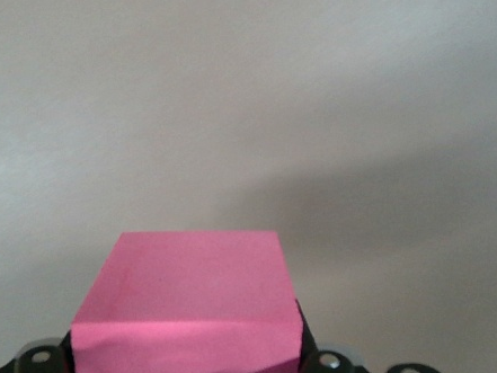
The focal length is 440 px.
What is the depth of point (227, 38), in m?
0.301
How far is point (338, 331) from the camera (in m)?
0.324
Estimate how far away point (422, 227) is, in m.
0.319
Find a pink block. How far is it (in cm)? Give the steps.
Pixel: (188, 322)
Edge pixels: (71, 330), (301, 330)
Apparent span = 301 - 71 = 230 px
Actual span ≈ 6.0 cm
Distance = focal length * actual span / apparent span = 440 * 6.0 / 230 = 11.5 cm
